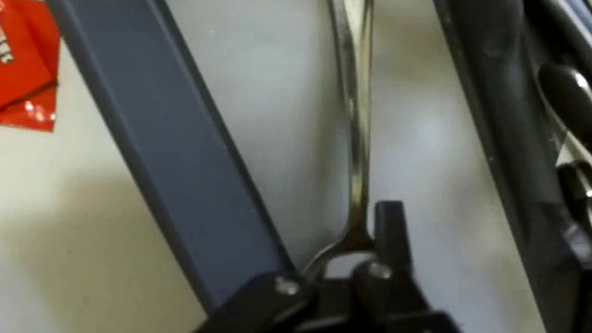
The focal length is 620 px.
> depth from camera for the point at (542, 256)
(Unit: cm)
approx. 15.8 centimeters
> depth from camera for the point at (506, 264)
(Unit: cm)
approx. 24.0 centimeters
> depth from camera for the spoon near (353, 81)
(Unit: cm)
approx. 21.3 centimeters
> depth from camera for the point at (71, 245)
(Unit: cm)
approx. 23.7 centimeters
